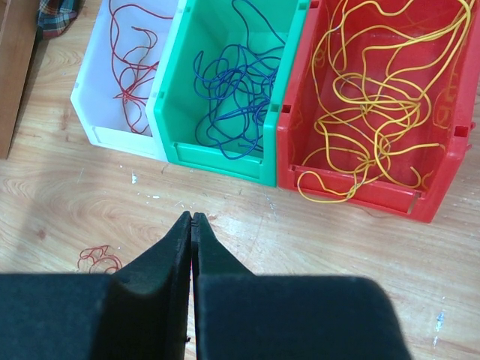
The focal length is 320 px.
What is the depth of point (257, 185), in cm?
33.2
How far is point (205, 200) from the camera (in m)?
0.35
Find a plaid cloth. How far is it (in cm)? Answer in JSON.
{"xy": [58, 14], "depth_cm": 50.4}
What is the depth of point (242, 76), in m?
0.33
